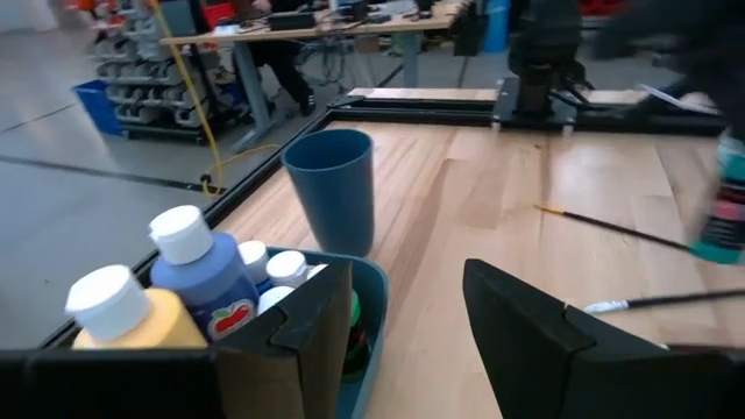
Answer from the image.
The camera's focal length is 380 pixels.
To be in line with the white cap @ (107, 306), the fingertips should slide 0.13 meters left.
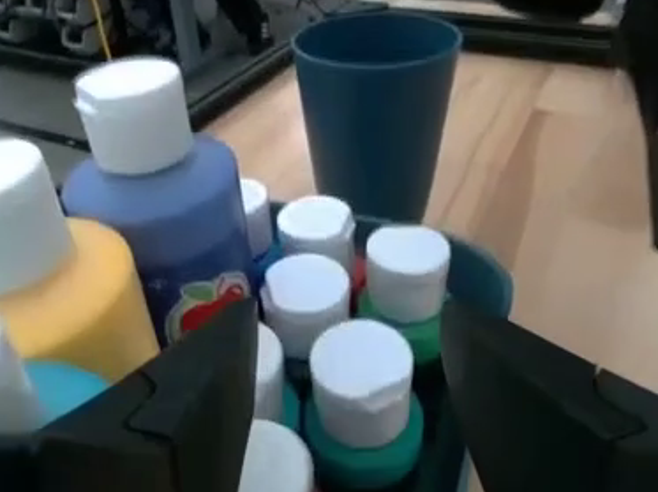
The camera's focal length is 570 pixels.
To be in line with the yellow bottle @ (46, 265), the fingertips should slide 0.06 meters left.
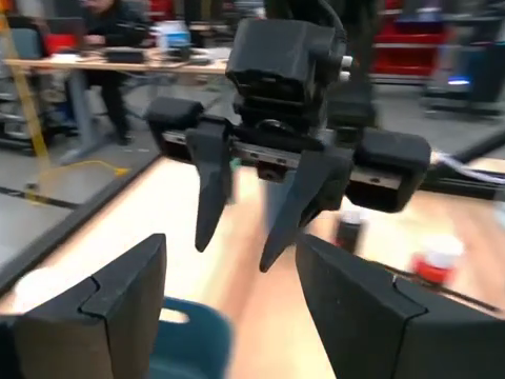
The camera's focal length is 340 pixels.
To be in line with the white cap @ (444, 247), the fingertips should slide 0.21 meters right.
